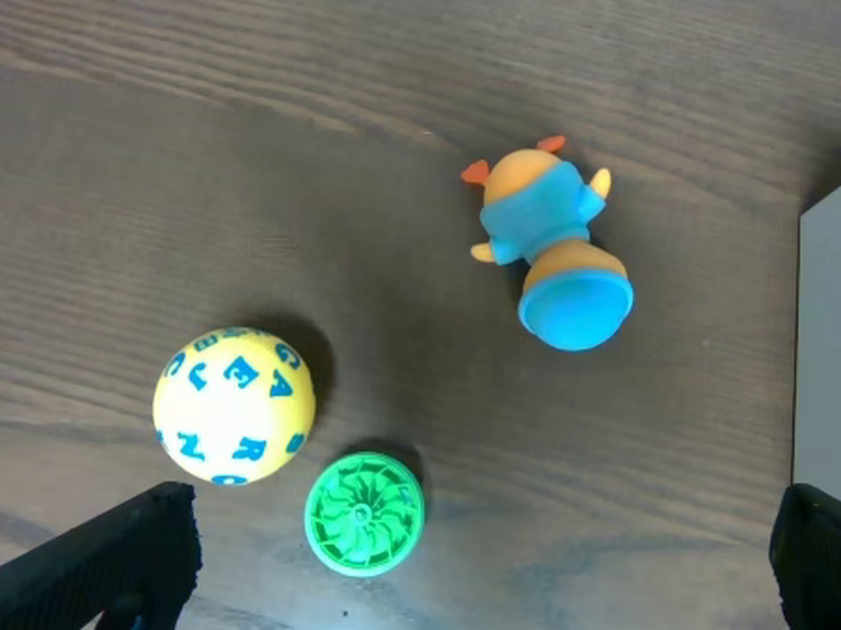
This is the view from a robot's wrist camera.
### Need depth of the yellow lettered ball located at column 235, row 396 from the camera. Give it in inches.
Roughly 9.2 in.

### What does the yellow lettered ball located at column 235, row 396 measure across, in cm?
I'd say 6.2 cm.

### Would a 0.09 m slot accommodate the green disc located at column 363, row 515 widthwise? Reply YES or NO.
YES

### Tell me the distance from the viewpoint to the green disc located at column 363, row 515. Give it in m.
The depth is 0.259 m.

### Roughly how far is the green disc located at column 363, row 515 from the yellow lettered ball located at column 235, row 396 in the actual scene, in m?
approx 0.075 m

